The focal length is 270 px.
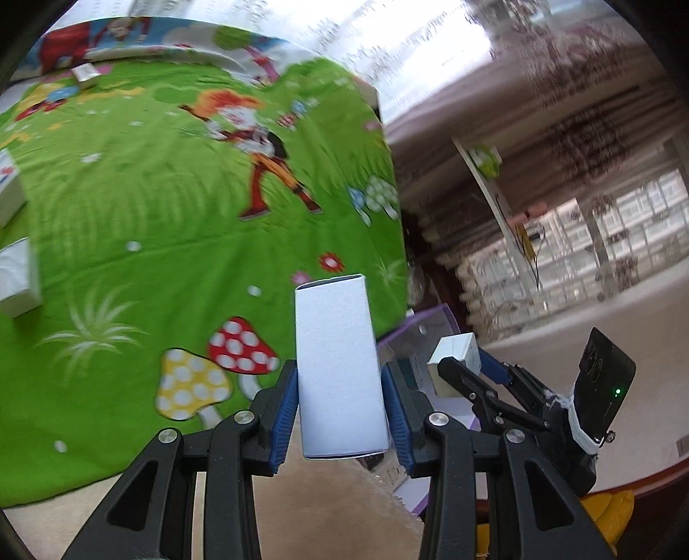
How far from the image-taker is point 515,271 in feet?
4.462

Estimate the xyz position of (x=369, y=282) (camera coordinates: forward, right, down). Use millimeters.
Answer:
(337, 38, -19)

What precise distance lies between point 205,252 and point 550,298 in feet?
5.711

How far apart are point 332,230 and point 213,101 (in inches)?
10.61

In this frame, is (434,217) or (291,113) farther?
(434,217)

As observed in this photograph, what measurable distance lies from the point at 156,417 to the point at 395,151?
99.0 cm

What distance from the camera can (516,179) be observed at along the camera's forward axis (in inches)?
44.38

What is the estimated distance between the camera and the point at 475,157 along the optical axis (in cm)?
78.9

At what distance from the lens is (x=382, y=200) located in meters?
0.358

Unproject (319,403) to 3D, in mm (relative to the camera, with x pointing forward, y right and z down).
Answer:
(102, -8, 43)

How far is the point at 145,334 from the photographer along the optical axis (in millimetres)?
163

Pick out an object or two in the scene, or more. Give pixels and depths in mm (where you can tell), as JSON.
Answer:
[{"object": "tall white box", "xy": [340, 345], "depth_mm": 111}, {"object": "green cartoon bedspread", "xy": [172, 194], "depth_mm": 207}, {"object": "bin", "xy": [424, 321]}]

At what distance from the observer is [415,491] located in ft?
1.042

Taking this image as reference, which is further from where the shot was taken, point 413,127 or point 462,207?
point 462,207

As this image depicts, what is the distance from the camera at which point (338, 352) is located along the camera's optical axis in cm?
11.0

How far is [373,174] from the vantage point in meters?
0.352

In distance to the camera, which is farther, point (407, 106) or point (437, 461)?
point (407, 106)

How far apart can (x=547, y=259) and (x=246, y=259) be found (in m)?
1.651
